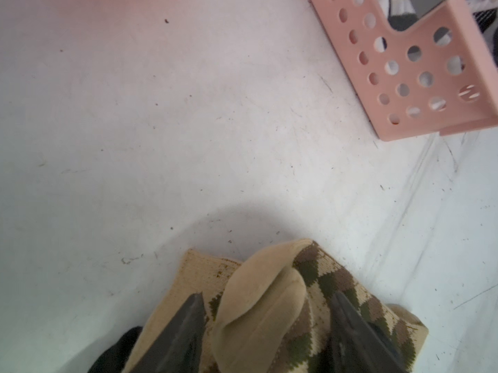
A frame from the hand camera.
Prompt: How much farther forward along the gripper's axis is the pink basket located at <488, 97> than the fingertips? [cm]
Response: 4.6

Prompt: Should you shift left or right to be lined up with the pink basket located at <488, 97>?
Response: right

